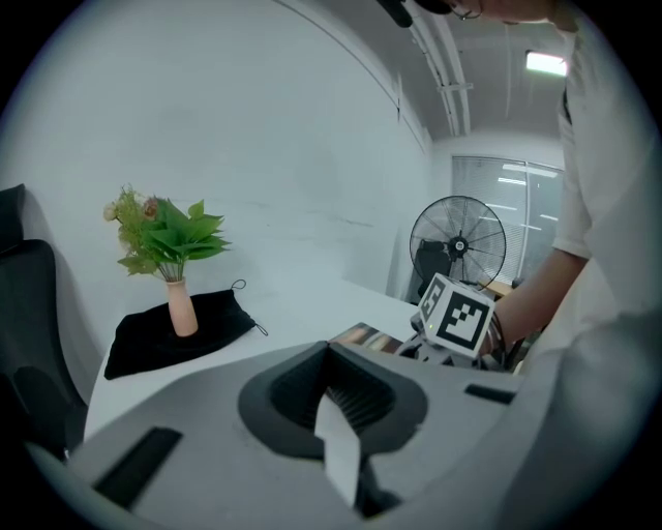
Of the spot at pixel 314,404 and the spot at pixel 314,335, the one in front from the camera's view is the spot at pixel 314,404.
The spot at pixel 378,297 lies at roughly six hundred thirty-three millimetres from the camera.
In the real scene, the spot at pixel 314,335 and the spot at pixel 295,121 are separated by seven hundred sixteen millimetres, point to point.
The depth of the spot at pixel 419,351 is one hundred eighty millimetres.
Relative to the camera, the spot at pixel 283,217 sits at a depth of five hundred twenty-eight millimetres.
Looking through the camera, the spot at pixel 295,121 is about four hundred fifty-one millimetres away.
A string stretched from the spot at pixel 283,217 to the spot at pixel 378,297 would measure four hundred eighty-seven millimetres.
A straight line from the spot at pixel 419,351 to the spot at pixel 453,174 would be two thousand eight hundred four millimetres long.
